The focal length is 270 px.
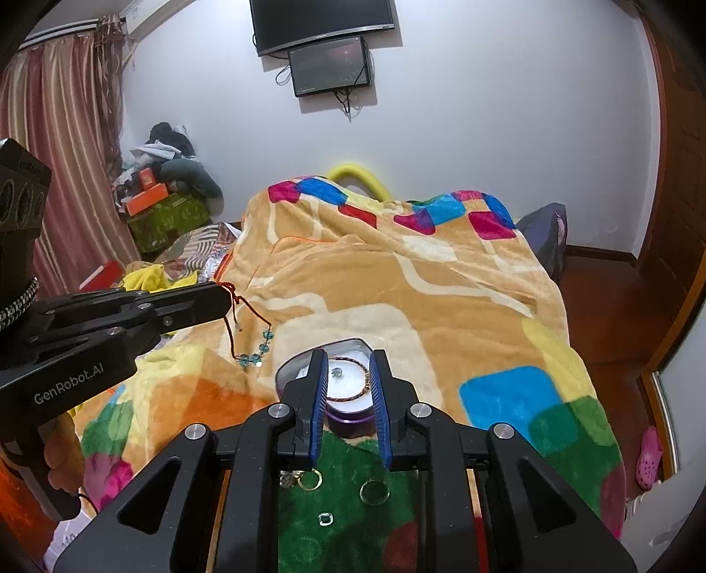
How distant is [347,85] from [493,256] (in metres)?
1.08

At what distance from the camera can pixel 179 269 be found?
94.1cm

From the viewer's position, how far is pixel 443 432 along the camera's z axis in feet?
0.21

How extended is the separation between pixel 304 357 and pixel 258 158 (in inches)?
60.11

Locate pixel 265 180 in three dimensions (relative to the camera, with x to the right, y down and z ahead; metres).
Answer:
(-0.474, -0.678, 1.511)

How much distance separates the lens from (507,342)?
0.828 feet

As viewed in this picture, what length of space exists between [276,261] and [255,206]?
0.830 feet

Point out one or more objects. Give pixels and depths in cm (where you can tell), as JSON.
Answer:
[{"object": "charm", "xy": [305, 483], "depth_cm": 17.2}, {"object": "plain ring", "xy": [363, 493]}, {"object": "patchwork blanket", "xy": [441, 309], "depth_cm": 31.6}, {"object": "purple heart-shaped box", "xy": [349, 417], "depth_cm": 18.9}]

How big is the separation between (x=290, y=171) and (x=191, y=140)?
77.4 cm

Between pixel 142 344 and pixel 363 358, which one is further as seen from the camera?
pixel 363 358

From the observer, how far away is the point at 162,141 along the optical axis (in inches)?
51.23

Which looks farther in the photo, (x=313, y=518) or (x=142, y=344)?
(x=313, y=518)

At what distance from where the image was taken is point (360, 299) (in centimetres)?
34.4

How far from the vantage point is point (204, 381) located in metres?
0.24

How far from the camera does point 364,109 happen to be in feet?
3.78

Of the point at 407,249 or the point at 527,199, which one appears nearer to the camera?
the point at 407,249

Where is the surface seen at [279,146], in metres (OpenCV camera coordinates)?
(-0.364, -0.824, 1.366)

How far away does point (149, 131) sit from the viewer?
4.548 feet
